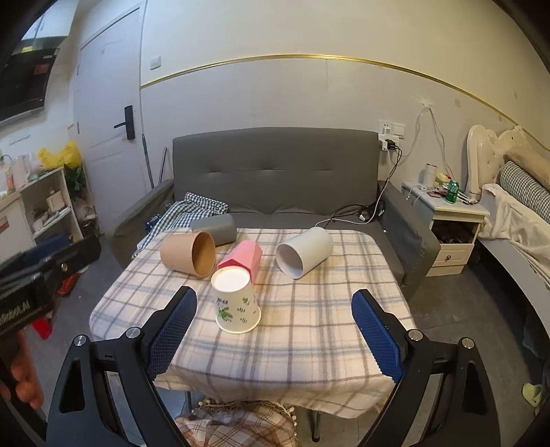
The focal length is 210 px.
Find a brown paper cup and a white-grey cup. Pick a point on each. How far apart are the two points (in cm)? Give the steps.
Brown paper cup: pixel (188, 247), depth ≈ 35.2 cm
White-grey cup: pixel (308, 249), depth ≈ 36.7 cm
Offset across the image ≈ 21.2 cm
Depth offset = 36.7 - 35.2 = 1.5 cm
Total distance = sqrt(offset across the image^2 + depth offset^2) = sqrt(21.2^2 + 1.5^2) = 21.3 cm
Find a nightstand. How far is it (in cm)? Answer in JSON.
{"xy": [455, 233], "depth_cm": 94.8}
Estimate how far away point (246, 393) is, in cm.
22.4
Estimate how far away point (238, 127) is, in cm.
106.9
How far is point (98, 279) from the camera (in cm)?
105.1
